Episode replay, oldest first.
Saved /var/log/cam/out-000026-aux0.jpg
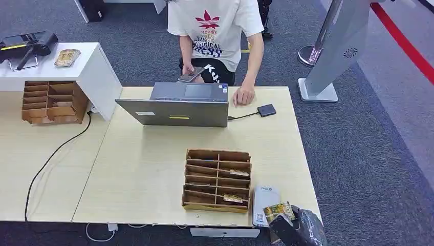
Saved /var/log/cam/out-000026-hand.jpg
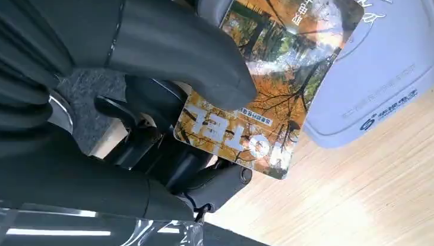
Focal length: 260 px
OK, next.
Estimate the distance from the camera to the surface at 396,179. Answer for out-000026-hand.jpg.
About 9 inches.

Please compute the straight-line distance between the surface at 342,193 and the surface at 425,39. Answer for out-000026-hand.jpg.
About 6 inches.

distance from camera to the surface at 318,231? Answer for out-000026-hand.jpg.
About 10 inches.

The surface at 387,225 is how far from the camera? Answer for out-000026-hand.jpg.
About 11 inches.

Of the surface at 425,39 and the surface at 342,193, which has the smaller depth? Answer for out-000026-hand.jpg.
The surface at 425,39.

